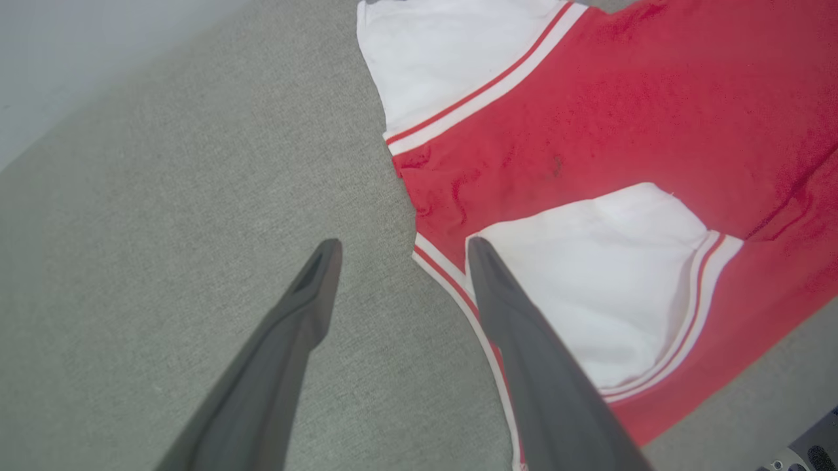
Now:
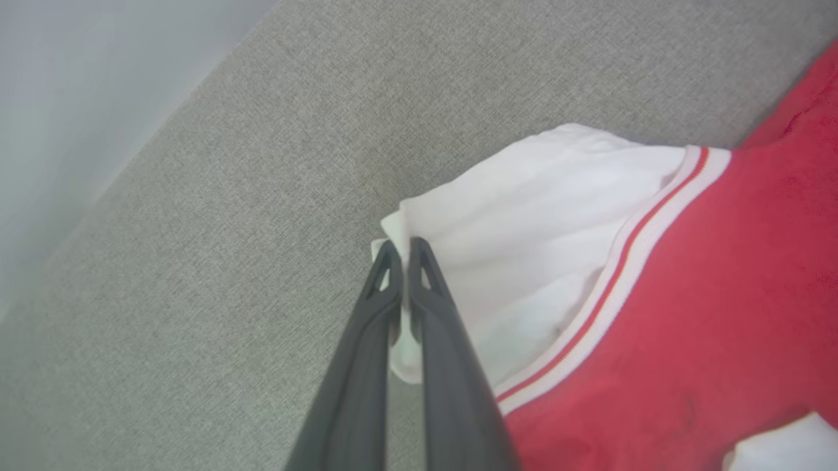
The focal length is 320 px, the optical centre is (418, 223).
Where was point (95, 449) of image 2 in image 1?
[139, 180]
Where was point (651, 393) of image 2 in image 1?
[535, 154]
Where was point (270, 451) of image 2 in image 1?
[267, 175]
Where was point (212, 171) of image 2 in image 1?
[276, 20]
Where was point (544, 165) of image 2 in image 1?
[480, 21]
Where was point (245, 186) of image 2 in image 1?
[295, 27]
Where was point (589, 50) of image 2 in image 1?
out of view
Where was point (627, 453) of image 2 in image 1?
[514, 190]
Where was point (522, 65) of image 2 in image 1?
out of view
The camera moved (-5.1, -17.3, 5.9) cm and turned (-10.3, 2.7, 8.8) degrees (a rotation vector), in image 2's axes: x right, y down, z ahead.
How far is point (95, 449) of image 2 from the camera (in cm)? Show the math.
Match in image 1: (139, 180)
Lens distortion: too large to triangulate
Depth ≈ 17.0 cm
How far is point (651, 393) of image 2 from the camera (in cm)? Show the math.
Match in image 1: (535, 154)
Lens distortion: small
Without the rotation = (535, 154) rotated by (10.3, -2.7, -8.8) degrees = (508, 75)
Disparity in y = 75 - 393 = -318 px
Pixels from centre = 75 - 223 = -148 px
Depth = (focal length × move down - pixels from centre × move ahead) / disparity = (320 × (-17.3) - (-148) × 5.9) / (-318) = (-5536 - (-873.2)) / (-318) = -4662.8 / (-318) = 14.7 cm
